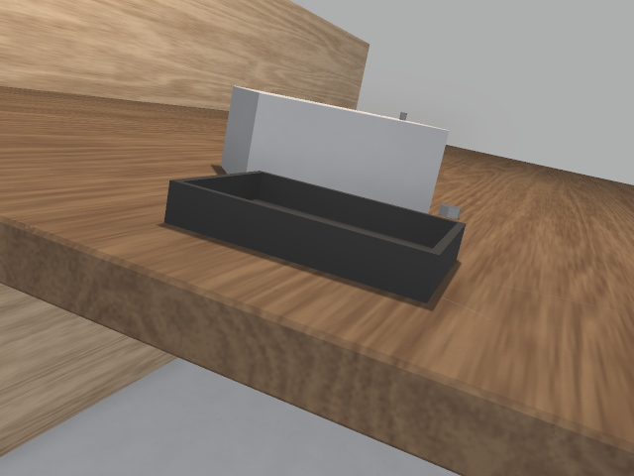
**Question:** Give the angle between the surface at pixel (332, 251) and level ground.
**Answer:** 90°

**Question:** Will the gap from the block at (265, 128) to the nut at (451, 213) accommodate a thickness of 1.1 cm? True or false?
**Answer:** True

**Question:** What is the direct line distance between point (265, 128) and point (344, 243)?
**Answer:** 16.6 cm

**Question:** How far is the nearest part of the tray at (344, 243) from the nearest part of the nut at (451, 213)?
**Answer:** 14.1 cm

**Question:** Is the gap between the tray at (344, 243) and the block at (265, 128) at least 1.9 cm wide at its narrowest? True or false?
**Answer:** True

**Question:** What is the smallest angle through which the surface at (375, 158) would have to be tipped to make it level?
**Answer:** 90°

